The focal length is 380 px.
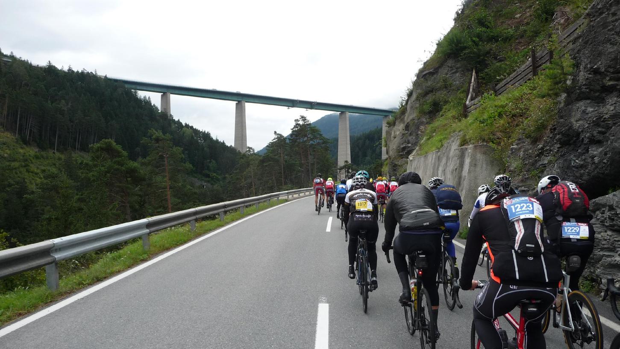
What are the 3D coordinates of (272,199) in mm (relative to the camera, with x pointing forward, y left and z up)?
(30281, 2995, -2014)

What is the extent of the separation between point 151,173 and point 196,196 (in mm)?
13018

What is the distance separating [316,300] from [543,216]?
303cm

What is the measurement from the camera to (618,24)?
6.61m

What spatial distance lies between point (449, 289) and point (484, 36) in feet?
72.8

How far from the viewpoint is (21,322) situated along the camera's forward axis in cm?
439

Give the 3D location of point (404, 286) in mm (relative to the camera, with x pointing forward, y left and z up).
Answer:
(4055, -1014, -1210)

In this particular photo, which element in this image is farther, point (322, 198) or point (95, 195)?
point (95, 195)

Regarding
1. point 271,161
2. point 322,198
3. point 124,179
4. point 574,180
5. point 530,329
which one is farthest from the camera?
point 271,161

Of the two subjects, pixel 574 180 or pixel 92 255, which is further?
pixel 92 255

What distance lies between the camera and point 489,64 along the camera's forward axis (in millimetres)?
21578

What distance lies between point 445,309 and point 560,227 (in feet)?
5.75

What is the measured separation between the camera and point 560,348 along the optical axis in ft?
12.3

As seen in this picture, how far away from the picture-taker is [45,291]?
5.49 metres

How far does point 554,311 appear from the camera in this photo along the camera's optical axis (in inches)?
167

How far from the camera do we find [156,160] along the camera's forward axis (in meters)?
44.4

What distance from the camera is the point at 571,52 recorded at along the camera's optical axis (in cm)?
783

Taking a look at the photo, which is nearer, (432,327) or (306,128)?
(432,327)

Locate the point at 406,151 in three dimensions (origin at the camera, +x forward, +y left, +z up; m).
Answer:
(29.08, -7.47, 1.77)

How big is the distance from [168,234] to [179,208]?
1639 inches

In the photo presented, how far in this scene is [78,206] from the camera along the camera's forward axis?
44.1 meters

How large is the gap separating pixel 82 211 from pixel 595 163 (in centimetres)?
5044

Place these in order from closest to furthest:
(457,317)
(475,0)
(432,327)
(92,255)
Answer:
(432,327), (457,317), (92,255), (475,0)
